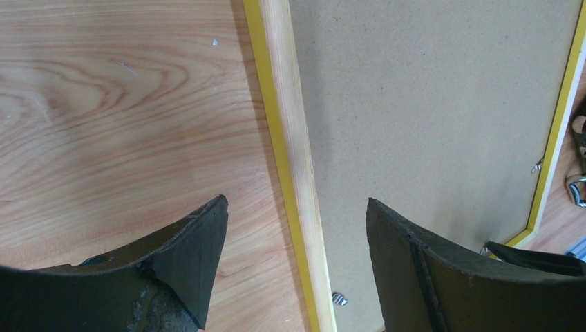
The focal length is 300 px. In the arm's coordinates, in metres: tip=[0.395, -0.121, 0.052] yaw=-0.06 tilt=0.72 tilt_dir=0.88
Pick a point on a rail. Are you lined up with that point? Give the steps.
Rail: at (289, 138)
Spot straight below the gripper: (263, 176)
Offset right in the image: about 0.010 m
Offset up in the image: about 0.027 m
Image right, in the arm's axes = (cos(yaw), sin(yaw)) = (cos(-0.06), sin(-0.06)) = (0.998, -0.060)
Image up, in the arm's axes = (-sin(yaw), cos(yaw)) = (0.060, 0.998)
Move = offset right * image right + offset up * image up = 0.010 * (0.998, -0.060) + 0.027 * (0.060, 0.998) = (0.012, 0.026) m
Goal = tip + move = (0.395, -0.121) + (0.012, 0.026) = (0.407, -0.095) m
Length of the move = sqrt(0.012^2 + 0.026^2) = 0.029 m
Lined up (within 0.02 m)? 0.029 >= 0.02, so no
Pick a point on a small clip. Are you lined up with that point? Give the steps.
Small clip: at (338, 299)
Spot straight below the gripper: (263, 176)
Offset right in the image: about 0.064 m
Offset up in the image: about -0.119 m
Image right, in the arm's axes = (cos(yaw), sin(yaw)) = (cos(-0.06), sin(-0.06)) = (0.998, -0.060)
Image up, in the arm's axes = (-sin(yaw), cos(yaw)) = (0.060, 0.998)
Move = offset right * image right + offset up * image up = 0.064 * (0.998, -0.060) + (-0.119) * (0.060, 0.998) = (0.057, -0.123) m
Goal = tip + move = (0.395, -0.121) + (0.057, -0.123) = (0.452, -0.244) m
Length of the move = sqrt(0.057^2 + (-0.123)^2) = 0.136 m
Lined up (within 0.02 m)? 0.136 >= 0.02, so no
